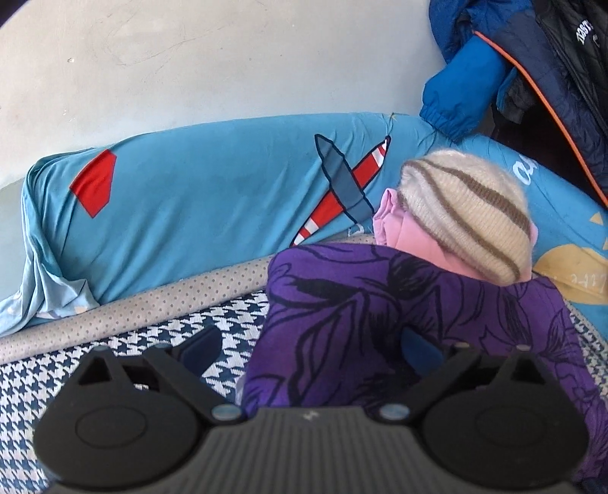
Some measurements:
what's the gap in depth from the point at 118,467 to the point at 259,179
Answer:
about 27 cm
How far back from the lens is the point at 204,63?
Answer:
about 27 cm
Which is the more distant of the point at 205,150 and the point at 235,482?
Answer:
the point at 205,150
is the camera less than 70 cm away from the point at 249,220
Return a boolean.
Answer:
true
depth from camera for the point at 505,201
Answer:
about 27 cm
